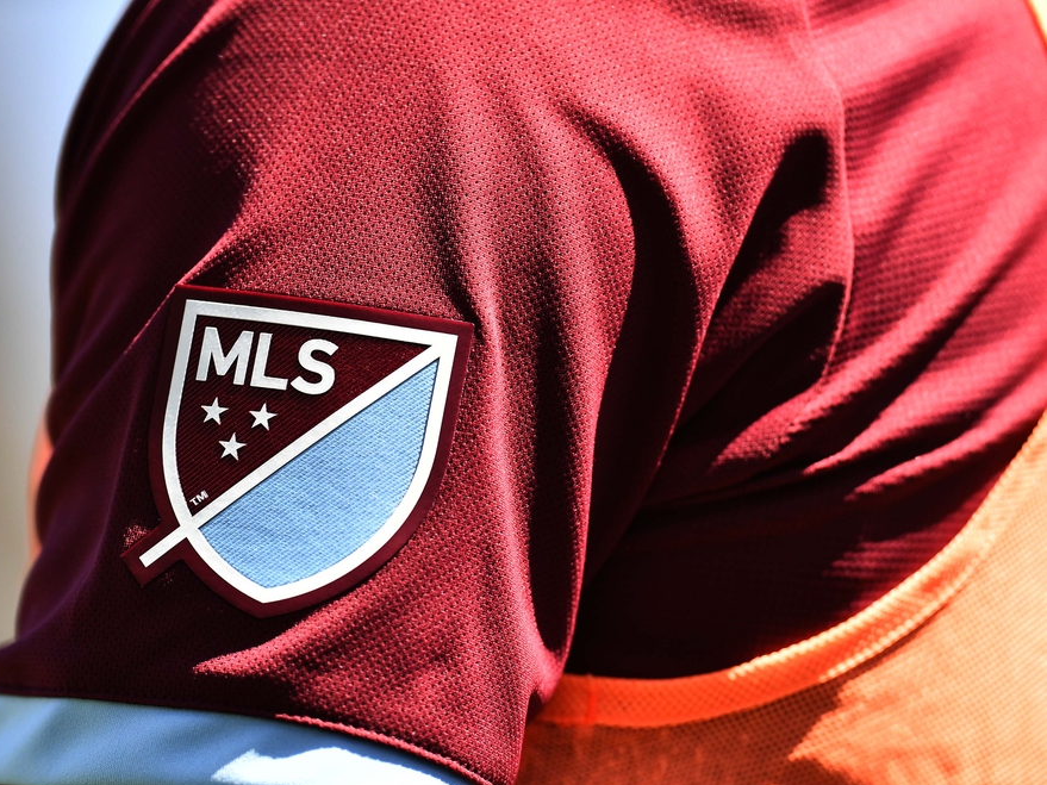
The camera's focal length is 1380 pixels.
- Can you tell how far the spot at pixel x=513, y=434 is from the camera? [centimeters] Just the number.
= 33.3
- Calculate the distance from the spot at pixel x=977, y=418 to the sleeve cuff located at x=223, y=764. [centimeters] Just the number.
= 21.7
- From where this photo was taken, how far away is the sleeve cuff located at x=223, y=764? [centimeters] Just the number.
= 31.1
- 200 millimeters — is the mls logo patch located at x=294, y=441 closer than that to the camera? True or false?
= false
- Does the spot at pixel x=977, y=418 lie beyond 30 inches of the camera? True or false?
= false
